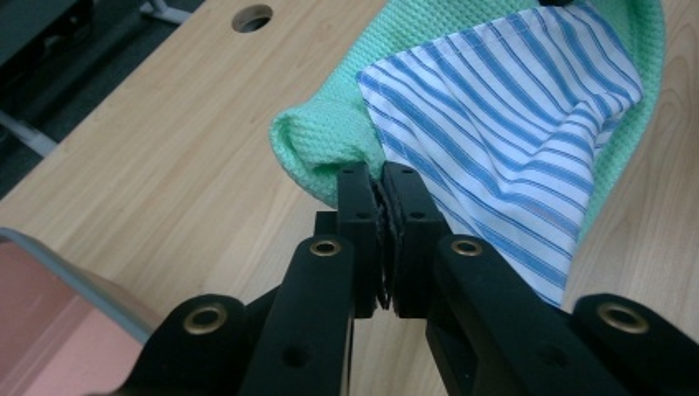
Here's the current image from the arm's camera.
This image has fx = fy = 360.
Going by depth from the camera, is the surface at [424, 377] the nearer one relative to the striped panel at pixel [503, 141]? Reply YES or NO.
NO
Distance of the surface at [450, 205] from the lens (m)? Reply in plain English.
The depth of the surface at [450, 205] is 0.113 meters.
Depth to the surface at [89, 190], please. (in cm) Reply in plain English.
The camera sees the surface at [89, 190] at a depth of 32.8 centimeters.
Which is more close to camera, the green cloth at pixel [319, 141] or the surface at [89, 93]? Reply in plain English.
Weighing the green cloth at pixel [319, 141] against the surface at [89, 93] for camera distance, the nearer is the green cloth at pixel [319, 141].
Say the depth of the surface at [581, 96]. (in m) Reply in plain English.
The range from the camera to the surface at [581, 96] is 0.135 meters.
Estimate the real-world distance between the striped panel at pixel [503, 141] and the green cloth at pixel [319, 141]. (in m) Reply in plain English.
The segment joining the striped panel at pixel [503, 141] and the green cloth at pixel [319, 141] has a length of 0.068 meters.
